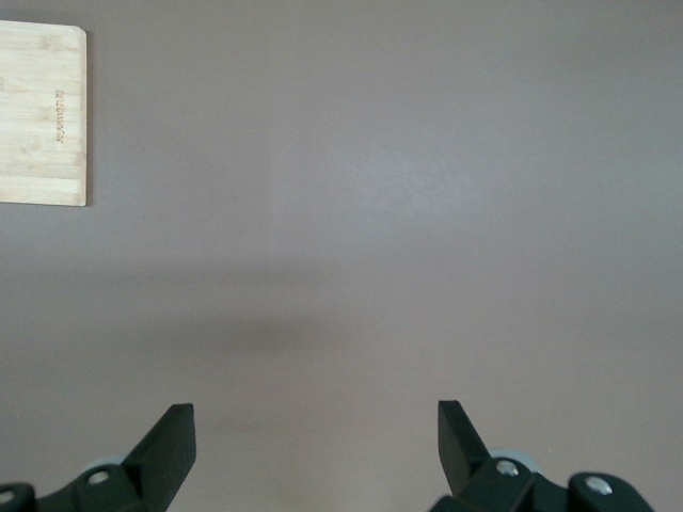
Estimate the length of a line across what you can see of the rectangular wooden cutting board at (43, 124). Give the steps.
True size: about 23.8 cm
Endpoints: (43, 25), (43, 203)
Size in pixels = 203 - 25 = 178 px
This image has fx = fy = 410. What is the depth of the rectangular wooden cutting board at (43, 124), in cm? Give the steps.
Depth = focal length * true size / size in pixels = 410 * 23.8 / 178 = 54.8 cm
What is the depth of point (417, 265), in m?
0.601
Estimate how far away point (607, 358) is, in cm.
61.9
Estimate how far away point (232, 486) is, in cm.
63.3
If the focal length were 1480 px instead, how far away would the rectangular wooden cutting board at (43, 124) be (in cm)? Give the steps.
Depth = focal length * true size / size in pixels = 1480 * 23.8 / 178 = 197.9 cm
